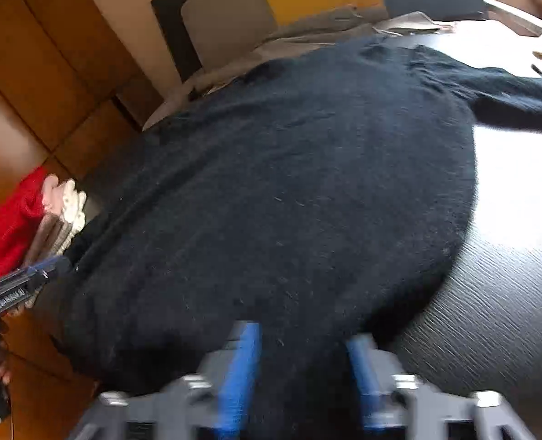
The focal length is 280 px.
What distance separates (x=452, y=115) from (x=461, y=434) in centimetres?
23.5

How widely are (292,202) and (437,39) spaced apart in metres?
0.42

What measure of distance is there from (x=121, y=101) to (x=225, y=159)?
4.149ft

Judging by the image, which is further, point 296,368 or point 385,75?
point 385,75

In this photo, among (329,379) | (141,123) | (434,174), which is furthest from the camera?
(141,123)

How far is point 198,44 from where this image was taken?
1003 mm

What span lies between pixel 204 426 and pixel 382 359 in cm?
6.0

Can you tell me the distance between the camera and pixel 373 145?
0.678 ft

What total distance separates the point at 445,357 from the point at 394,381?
0.183 ft

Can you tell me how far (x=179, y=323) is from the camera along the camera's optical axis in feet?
0.53

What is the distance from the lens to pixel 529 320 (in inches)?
3.41

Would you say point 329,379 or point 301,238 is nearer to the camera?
point 329,379

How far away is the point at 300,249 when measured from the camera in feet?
0.54

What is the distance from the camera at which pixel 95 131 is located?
1098mm

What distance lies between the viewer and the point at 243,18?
875 mm

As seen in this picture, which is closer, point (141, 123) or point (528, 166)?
point (528, 166)

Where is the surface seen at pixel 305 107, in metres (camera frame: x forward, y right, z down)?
(0.296, 0.036, -0.127)

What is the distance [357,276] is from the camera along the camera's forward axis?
0.14 m

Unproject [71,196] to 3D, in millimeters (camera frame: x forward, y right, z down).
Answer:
(524, -451, -68)

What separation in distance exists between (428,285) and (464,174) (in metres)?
0.09

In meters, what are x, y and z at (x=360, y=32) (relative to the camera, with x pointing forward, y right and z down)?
(0.697, 0.252, -0.587)

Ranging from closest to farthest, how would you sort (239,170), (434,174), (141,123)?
1. (434,174)
2. (239,170)
3. (141,123)

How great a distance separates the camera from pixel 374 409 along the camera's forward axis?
60 millimetres
